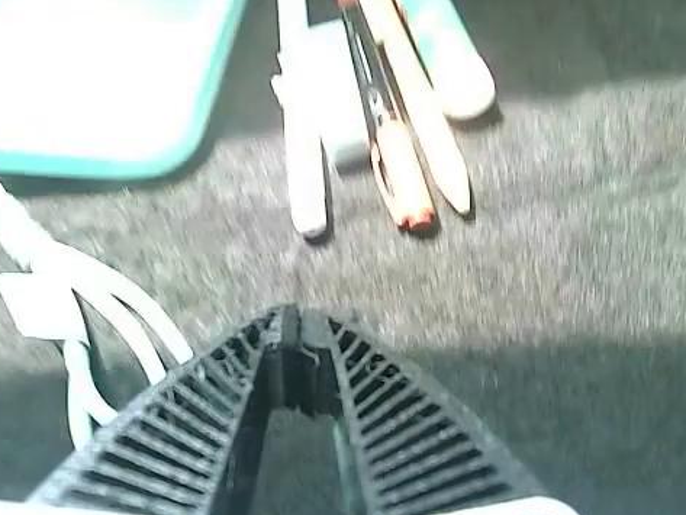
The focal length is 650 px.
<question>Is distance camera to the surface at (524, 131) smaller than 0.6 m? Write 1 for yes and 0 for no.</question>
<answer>1</answer>
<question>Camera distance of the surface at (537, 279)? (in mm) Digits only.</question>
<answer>209</answer>
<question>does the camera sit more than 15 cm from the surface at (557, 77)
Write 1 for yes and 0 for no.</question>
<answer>1</answer>
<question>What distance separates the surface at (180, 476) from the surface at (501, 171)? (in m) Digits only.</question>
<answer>0.172</answer>
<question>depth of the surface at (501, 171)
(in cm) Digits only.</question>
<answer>23.1</answer>
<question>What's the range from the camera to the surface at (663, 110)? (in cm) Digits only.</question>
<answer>22.8</answer>
